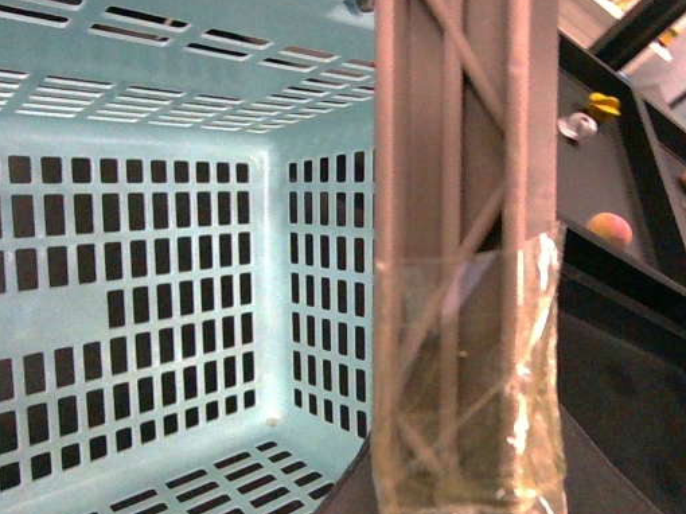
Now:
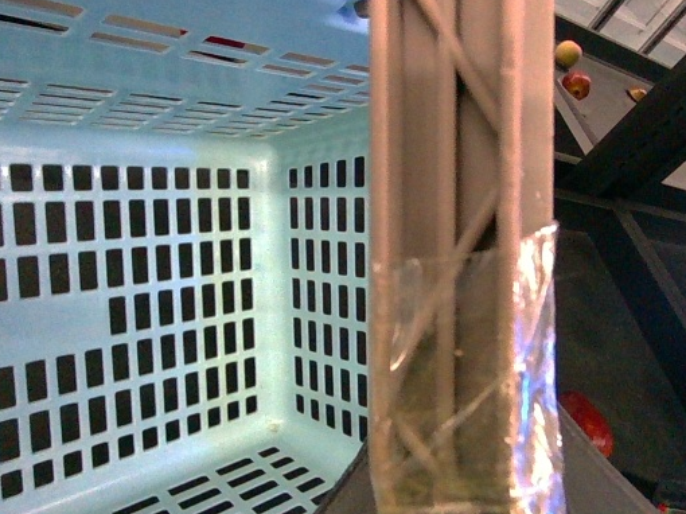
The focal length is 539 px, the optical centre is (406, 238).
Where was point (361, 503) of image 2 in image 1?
on the gripper
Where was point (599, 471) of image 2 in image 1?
on the gripper
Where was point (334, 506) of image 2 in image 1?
on the gripper
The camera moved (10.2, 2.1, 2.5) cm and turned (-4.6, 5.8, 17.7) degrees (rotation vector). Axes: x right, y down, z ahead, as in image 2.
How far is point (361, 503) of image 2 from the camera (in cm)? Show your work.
Match in image 1: it moves with the camera, so can't triangulate
Estimated depth ≈ 7.5 cm
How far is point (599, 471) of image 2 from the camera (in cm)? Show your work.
Match in image 1: it moves with the camera, so can't triangulate
Estimated depth ≈ 7.2 cm
